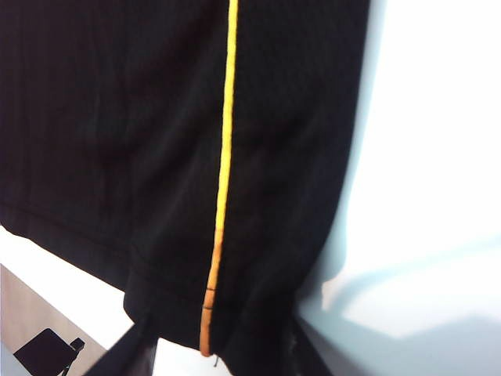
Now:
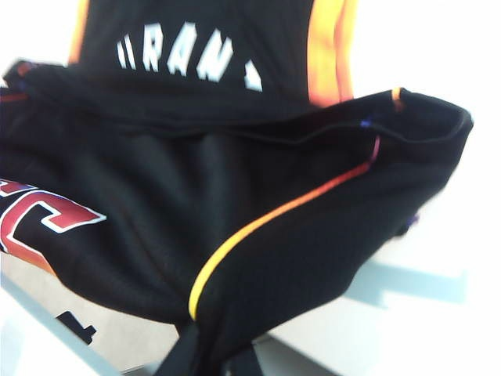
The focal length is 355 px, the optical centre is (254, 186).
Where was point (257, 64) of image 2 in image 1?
out of view
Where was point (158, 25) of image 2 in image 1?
out of view
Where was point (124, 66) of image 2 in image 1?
out of view
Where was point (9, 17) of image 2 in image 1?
out of view
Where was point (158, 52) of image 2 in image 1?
out of view
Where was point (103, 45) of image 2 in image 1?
out of view
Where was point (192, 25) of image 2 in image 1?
out of view
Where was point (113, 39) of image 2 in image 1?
out of view
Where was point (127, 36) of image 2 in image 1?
out of view
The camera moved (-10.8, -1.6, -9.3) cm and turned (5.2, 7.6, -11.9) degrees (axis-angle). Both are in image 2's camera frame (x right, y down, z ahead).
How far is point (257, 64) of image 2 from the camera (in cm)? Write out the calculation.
In image 1: out of view, so can't triangulate
Depth by eye ≈ 27.3 cm
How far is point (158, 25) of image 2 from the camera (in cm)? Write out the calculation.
In image 1: out of view, so can't triangulate
Depth by eye ≈ 32.1 cm
